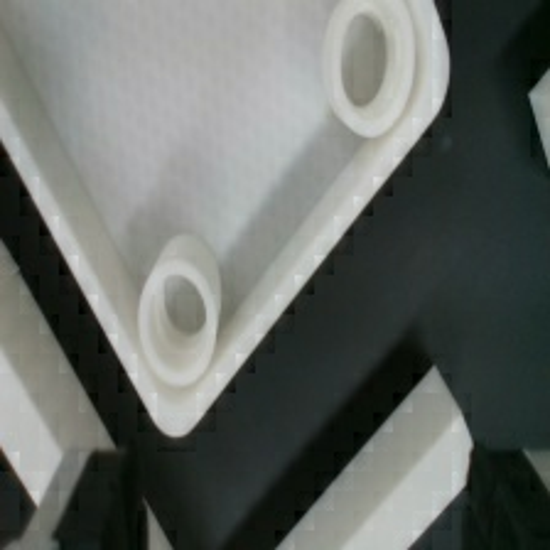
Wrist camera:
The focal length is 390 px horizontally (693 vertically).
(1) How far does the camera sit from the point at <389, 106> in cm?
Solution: 15.6 centimetres
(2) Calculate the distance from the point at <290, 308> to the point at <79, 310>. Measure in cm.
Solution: 10.5 centimetres
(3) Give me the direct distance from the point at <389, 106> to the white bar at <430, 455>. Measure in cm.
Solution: 9.1 centimetres
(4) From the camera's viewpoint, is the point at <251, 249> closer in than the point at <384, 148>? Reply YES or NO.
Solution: NO
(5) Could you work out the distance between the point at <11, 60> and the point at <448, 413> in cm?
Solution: 21.4 centimetres
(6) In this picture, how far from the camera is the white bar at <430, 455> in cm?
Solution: 17.8 centimetres
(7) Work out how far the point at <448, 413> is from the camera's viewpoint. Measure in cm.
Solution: 18.0 centimetres
